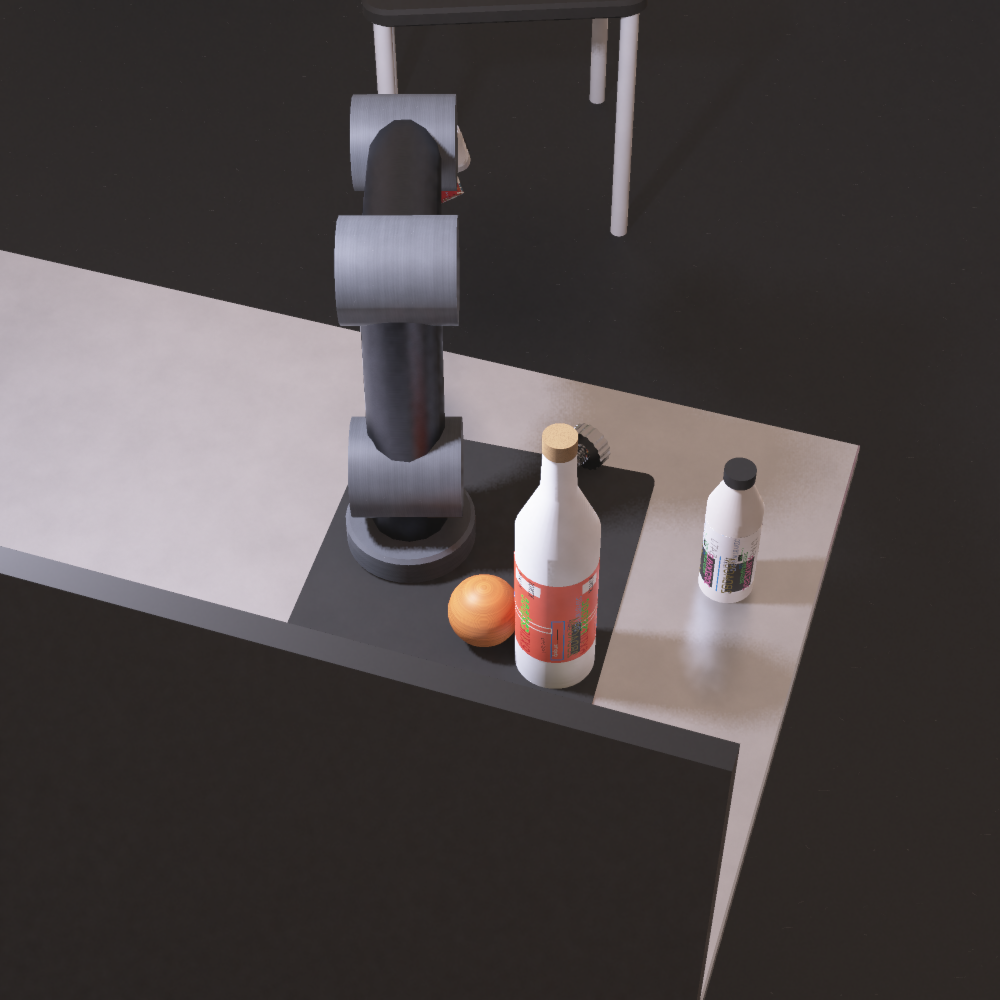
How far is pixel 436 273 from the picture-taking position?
1.60 m

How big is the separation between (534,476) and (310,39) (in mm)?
1875

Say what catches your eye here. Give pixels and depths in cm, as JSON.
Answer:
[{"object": "bottle", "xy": [732, 534], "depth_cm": 172.0}]

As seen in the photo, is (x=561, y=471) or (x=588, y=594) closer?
(x=561, y=471)

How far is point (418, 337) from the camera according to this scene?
1655 mm

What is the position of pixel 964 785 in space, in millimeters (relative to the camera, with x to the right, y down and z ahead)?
(601, 370, 2378)

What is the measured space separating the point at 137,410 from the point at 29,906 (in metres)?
0.64

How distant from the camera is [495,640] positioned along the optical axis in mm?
1725

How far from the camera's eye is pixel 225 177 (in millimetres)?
3241

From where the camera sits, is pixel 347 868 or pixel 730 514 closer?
pixel 347 868

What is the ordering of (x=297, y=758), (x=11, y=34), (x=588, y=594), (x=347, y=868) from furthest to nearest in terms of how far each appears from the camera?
(x=11, y=34) → (x=588, y=594) → (x=347, y=868) → (x=297, y=758)

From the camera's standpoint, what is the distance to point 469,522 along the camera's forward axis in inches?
71.61

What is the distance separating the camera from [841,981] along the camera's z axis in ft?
7.19

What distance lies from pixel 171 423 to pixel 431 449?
372 mm

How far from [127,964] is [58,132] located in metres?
2.15

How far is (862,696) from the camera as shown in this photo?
2.47 m

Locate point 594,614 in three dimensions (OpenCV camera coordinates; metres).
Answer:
(0.086, 0.105, 1.678)

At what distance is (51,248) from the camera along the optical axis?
3.11 metres
